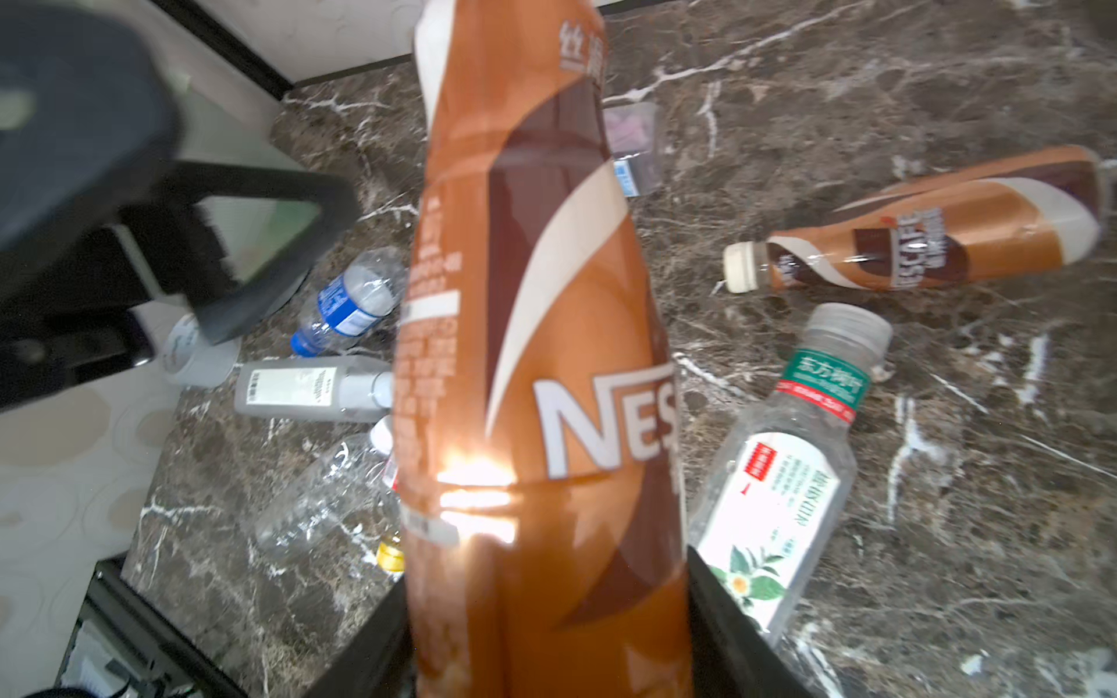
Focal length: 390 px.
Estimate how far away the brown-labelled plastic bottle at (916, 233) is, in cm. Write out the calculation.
True span ≈ 5.6 cm
Edges: (905, 183), (929, 287)
Apparent span = √((929 − 905)² + (287 − 183)²) = 107 px
Distance from the camera = focal length × true span / apparent span = 390 × 5.6 / 107 = 20.4 cm
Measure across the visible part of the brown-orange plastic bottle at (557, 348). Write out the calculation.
True span ≈ 4.9 cm
Edges: (396, 356), (666, 343)
Apparent span = √((666 − 396)² + (356 − 343)²) = 270 px
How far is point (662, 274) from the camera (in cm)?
31.6
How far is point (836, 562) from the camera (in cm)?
23.3
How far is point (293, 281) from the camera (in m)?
0.153
